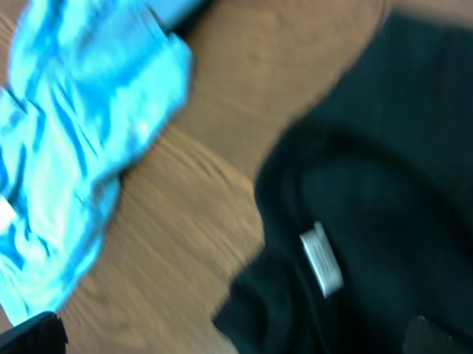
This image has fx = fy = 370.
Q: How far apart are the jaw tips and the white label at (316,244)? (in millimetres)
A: 155 millimetres
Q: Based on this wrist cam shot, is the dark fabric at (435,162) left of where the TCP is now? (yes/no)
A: no
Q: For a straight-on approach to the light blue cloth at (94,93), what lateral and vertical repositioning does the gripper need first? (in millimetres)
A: left 136 millimetres; up 20 millimetres
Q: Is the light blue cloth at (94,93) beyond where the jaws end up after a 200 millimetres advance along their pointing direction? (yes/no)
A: yes
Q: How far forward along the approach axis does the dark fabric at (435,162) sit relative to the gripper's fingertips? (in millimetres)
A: 139 millimetres
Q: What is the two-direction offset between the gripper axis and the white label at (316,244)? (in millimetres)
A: right 53 millimetres; down 55 millimetres
